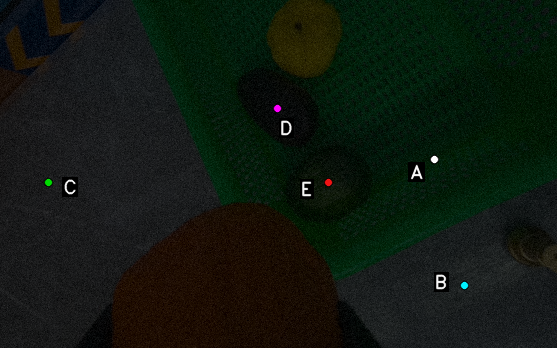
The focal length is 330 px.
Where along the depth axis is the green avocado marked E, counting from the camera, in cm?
Looks like 27.7 cm.
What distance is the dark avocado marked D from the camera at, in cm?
I'd say 28.7 cm.
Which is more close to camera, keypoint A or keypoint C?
I'd say keypoint A.
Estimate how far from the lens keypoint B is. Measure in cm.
Roughly 31.4 cm from the viewpoint.
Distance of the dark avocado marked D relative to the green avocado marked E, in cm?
Roughly 7.4 cm in a straight line.
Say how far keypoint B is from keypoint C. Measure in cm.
50.4 cm or so.
